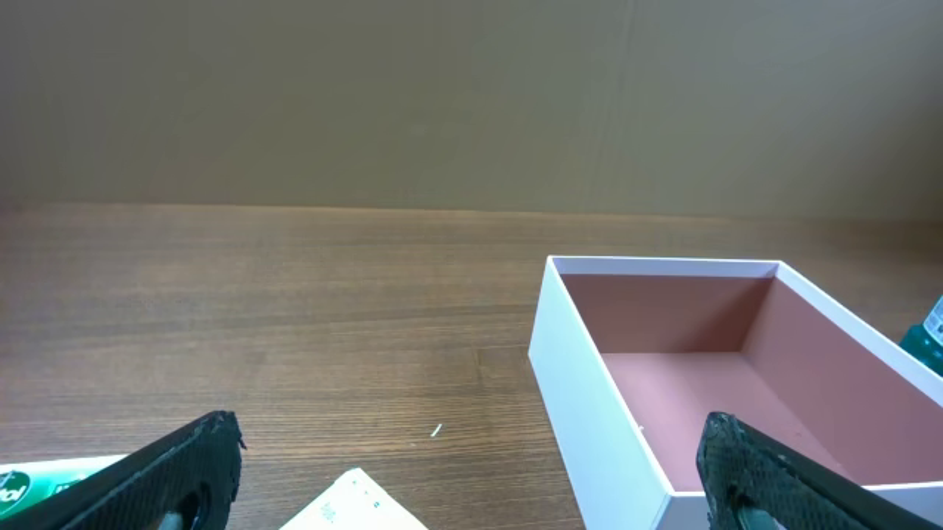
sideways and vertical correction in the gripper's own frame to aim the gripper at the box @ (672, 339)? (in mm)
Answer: right 167 millimeters, down 158 millimeters
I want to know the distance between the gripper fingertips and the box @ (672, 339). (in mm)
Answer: 347 millimeters
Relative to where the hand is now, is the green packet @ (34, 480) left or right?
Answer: left
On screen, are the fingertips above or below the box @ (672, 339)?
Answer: below
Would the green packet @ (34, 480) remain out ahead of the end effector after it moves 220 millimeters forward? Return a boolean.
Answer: false
